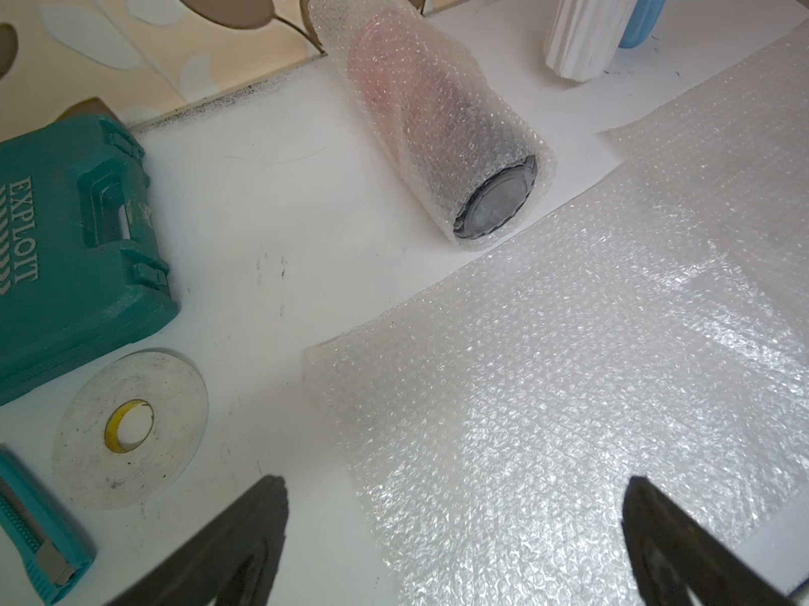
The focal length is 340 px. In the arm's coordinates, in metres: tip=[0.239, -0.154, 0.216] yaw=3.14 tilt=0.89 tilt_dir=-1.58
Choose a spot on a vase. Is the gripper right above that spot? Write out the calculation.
Vase: at (495, 210)
Going straight down, the gripper lands at: (452, 472)
Gap right in the image ≈ 0.041 m
Gap up in the image ≈ 0.210 m
Image right, in the arm's axes = (cos(yaw), sin(yaw)) = (cos(3.14), sin(3.14)) = (-1.000, 0.002)
Image up, in the arm's axes = (-sin(yaw), cos(yaw)) = (-0.002, -1.000)
Move = gap right × image right + gap up × image up = 0.041 × (-1.000, 0.002) + 0.210 × (-0.002, -1.000) = (-0.041, -0.210) m
Goal = tip + move = (0.239, -0.154) + (-0.041, -0.210) = (0.198, -0.364) m
Distance to move = √((-0.041)² + (-0.210)²) = 0.214 m
Lined up (within 0.02 m)? 0.214 ≥ 0.02, so no
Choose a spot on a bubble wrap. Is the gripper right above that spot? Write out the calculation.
Bubble wrap: at (432, 120)
Going straight down, the gripper lands at: (452, 472)
Gap right in the image ≈ -0.017 m
Gap up in the image ≈ 0.263 m
Image right, in the arm's axes = (cos(yaw), sin(yaw)) = (cos(3.14), sin(3.14)) = (-1.000, 0.002)
Image up, in the arm's axes = (-sin(yaw), cos(yaw)) = (-0.002, -1.000)
Move = gap right × image right + gap up × image up = -0.017 × (-1.000, 0.002) + 0.263 × (-0.002, -1.000) = (0.016, -0.263) m
Goal = tip + move = (0.239, -0.154) + (0.016, -0.263) = (0.255, -0.417) m
Distance to move = √(0.016² + (-0.263)²) = 0.263 m
Lined up (within 0.02 m)? 0.263 ≥ 0.02, so no
